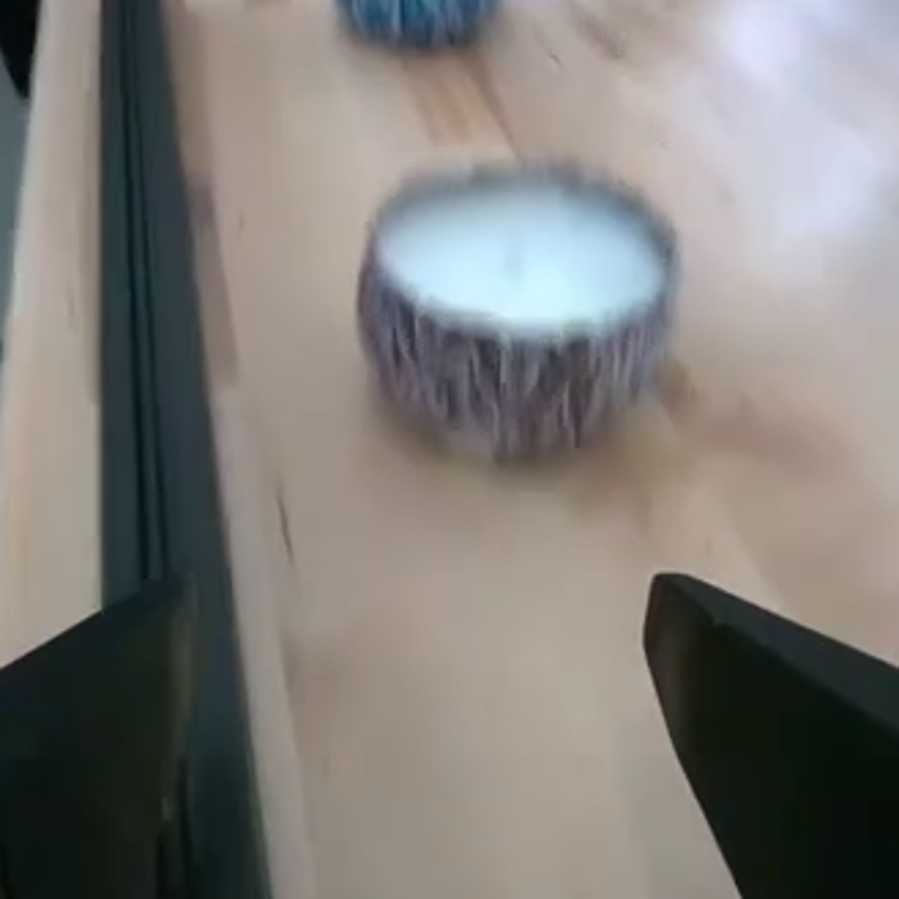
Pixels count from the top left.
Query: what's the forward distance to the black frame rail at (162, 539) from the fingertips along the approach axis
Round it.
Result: That'd be 4 centimeters.
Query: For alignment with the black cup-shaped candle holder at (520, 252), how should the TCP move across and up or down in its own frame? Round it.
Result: Shift 2 centimeters to the right and 4 centimeters up.
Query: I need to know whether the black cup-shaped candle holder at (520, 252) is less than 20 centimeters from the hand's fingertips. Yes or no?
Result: yes
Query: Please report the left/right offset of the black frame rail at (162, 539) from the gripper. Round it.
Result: It's 4 centimeters to the left.
